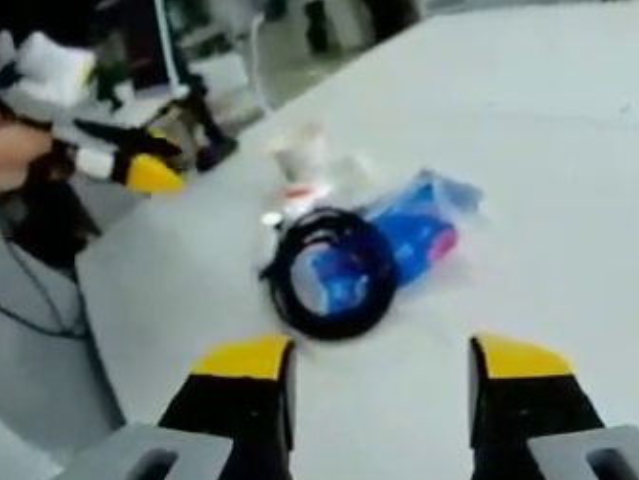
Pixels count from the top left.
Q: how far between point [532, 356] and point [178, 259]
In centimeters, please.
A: 50.3
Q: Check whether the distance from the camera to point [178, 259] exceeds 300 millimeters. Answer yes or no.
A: yes
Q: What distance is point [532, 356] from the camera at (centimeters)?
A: 9.0
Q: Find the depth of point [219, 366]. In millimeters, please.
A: 95
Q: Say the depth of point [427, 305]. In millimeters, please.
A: 313
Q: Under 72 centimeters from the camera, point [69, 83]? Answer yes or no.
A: yes
